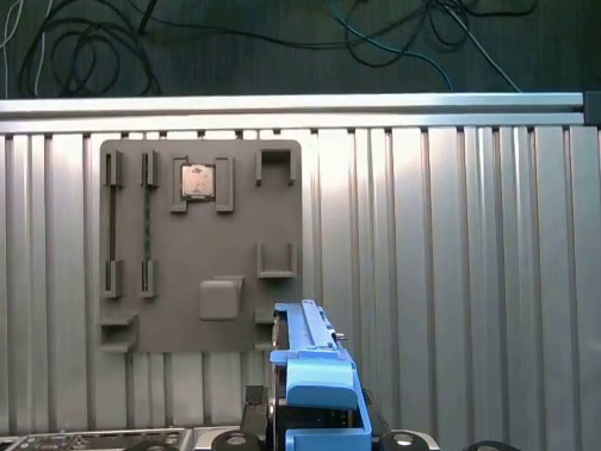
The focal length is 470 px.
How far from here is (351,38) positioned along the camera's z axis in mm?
1380

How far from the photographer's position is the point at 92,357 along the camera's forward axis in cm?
48.0

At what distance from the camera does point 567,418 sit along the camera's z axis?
20.40 inches

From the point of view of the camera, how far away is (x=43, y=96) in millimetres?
1311

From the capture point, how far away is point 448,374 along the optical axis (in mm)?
510

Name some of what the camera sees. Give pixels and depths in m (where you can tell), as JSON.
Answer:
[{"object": "thin green memory module", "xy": [147, 236], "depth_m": 0.472}, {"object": "processor chip", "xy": [197, 180], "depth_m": 0.476}, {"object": "grey fixture plate", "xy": [202, 325]}, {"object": "disk", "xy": [314, 391], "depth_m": 0.120}, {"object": "ribbed metal table", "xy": [476, 291], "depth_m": 0.515}]

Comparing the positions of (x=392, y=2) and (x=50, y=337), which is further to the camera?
(x=392, y=2)

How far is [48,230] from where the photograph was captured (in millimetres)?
480

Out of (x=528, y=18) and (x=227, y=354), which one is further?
(x=528, y=18)

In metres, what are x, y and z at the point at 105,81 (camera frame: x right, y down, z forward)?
(-0.557, -0.411, 1.322)

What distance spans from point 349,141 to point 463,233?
0.519 feet

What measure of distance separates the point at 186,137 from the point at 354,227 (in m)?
0.202

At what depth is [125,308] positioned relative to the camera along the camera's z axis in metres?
0.472

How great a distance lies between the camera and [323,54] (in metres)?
1.372

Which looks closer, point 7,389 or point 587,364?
point 7,389

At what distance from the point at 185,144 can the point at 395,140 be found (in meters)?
0.223

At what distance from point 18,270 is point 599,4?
5.535 feet

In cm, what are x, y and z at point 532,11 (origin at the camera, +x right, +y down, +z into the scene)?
(69.3, -64.0, 141.9)
